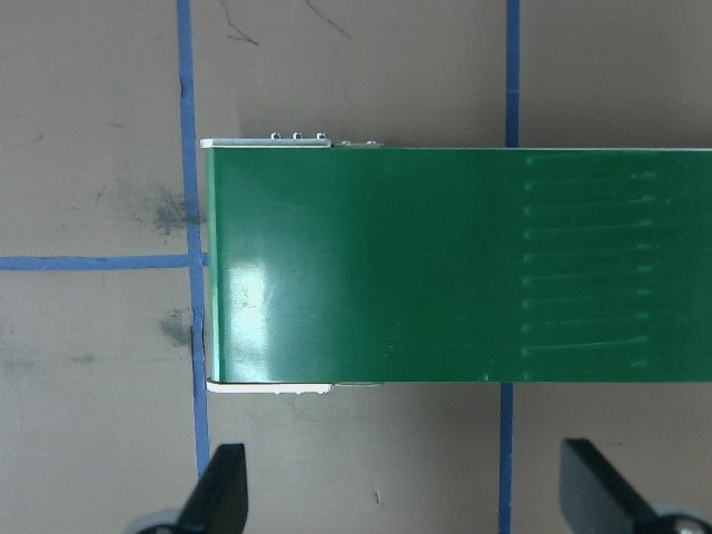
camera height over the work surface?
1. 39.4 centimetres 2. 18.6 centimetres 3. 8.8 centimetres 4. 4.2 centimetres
1. 39.4 centimetres
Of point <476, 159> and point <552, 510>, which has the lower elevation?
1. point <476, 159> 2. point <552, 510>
2. point <552, 510>
